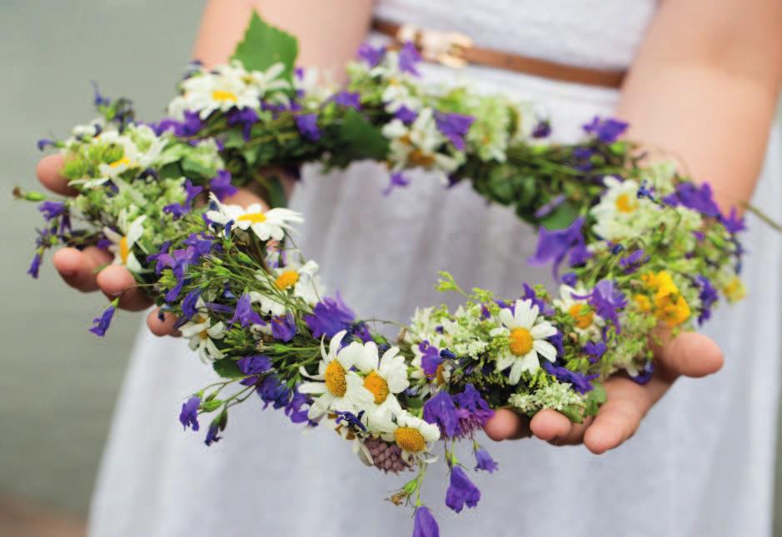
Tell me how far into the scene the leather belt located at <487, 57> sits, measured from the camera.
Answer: 96.8 cm.
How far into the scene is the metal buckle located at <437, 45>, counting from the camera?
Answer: 95.8 cm.
